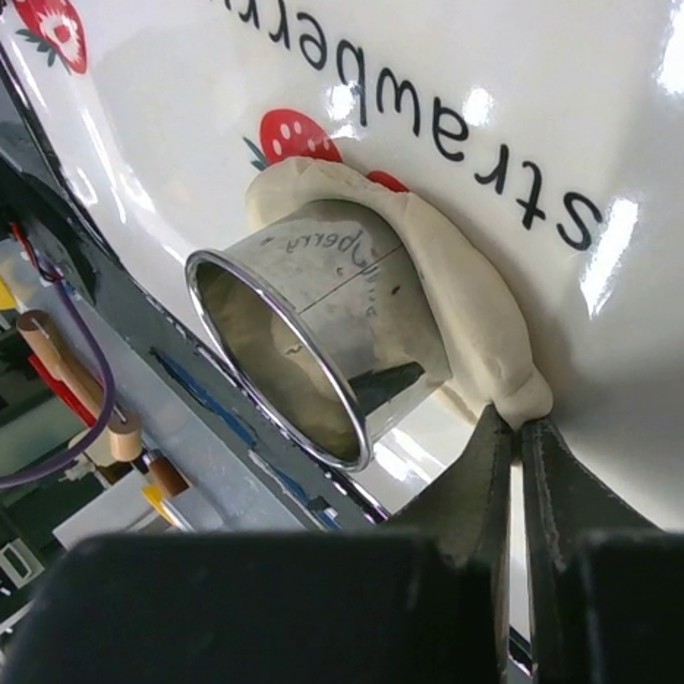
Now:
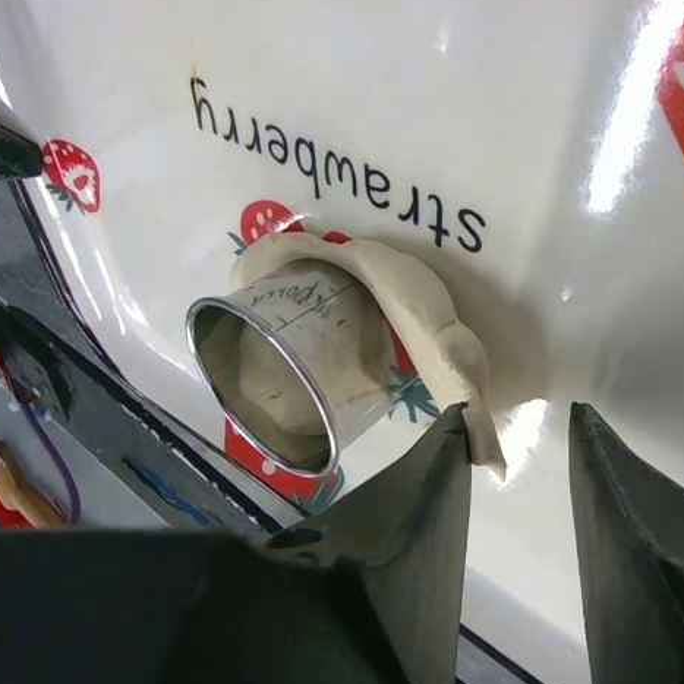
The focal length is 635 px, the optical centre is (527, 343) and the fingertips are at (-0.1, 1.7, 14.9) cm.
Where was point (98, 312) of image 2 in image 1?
[94, 194]
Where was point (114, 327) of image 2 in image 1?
[113, 212]
